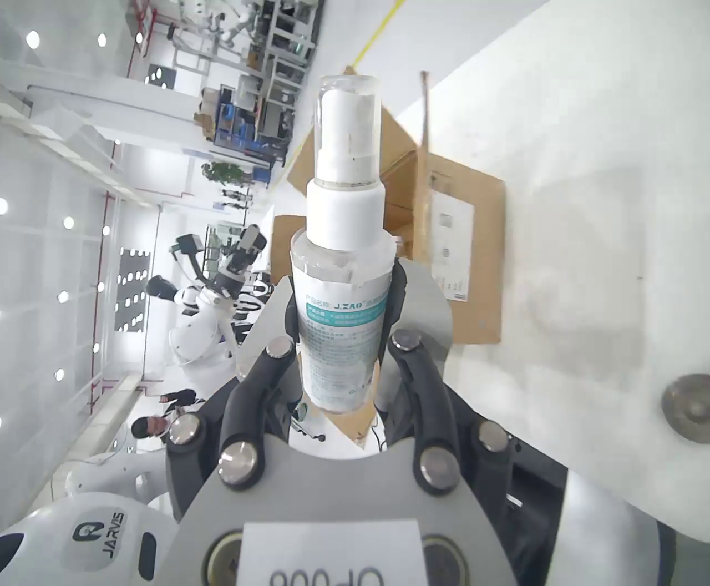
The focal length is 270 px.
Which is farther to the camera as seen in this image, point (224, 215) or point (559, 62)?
point (224, 215)

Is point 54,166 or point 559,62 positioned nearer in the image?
point 559,62

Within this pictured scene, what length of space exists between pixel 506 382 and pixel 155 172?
9.26 metres

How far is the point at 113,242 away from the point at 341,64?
786.3 cm

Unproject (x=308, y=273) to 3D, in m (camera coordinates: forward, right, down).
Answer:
(0.119, -0.016, -0.005)

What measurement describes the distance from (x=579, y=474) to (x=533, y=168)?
364 millimetres

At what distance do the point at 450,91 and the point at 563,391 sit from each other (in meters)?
0.53

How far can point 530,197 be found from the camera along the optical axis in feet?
1.11

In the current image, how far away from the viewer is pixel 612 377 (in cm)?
24.3

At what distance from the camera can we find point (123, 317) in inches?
296.57

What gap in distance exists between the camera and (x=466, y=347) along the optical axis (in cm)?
41.5

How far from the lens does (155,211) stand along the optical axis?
7.52m

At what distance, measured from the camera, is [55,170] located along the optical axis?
5.05m

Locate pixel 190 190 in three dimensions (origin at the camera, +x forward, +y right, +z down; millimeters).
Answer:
(7441, -4351, -2635)

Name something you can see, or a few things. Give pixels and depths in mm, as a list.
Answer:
- sprayer (344, 222): 112 mm

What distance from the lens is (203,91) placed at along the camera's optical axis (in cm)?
523.1

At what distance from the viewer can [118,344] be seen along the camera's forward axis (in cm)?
753.6

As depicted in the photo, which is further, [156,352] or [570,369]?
[156,352]
